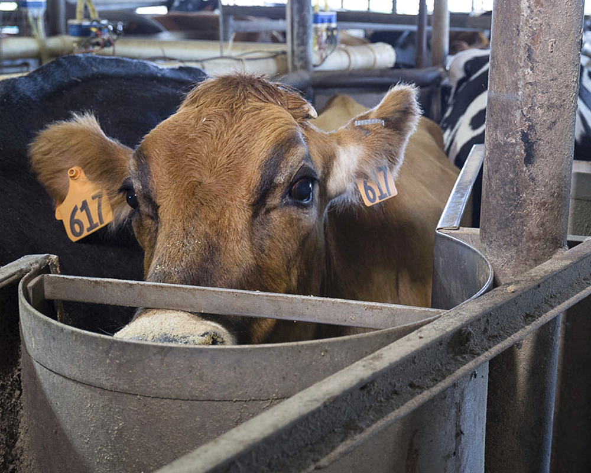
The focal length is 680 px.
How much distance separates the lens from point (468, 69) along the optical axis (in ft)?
17.7

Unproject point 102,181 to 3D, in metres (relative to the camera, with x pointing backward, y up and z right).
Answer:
(-2.46, 0.20, -0.69)

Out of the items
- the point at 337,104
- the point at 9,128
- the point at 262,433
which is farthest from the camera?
the point at 337,104

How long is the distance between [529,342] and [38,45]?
511cm

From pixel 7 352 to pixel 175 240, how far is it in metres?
0.49

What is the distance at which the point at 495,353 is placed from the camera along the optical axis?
105cm

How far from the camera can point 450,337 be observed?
99cm

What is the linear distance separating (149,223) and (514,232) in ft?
3.47

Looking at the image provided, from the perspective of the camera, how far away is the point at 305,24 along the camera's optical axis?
16.5 feet

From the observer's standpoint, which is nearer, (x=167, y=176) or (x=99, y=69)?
(x=167, y=176)

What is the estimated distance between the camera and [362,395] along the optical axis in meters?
0.85

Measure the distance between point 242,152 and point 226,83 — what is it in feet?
1.39

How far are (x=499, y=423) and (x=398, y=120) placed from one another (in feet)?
4.03

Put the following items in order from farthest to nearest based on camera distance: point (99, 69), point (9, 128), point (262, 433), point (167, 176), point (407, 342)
point (99, 69)
point (9, 128)
point (167, 176)
point (407, 342)
point (262, 433)

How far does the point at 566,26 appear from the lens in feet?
4.51

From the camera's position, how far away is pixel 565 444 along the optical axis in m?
2.10

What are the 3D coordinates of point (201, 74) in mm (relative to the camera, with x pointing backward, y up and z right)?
(-3879, 919, -534)

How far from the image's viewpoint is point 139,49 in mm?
5812

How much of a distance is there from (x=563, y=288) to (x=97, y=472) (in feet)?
2.86

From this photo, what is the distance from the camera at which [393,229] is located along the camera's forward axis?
2893 millimetres

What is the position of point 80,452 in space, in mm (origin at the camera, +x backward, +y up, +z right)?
(-1083, -342, -341)

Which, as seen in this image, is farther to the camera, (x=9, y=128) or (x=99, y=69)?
(x=99, y=69)
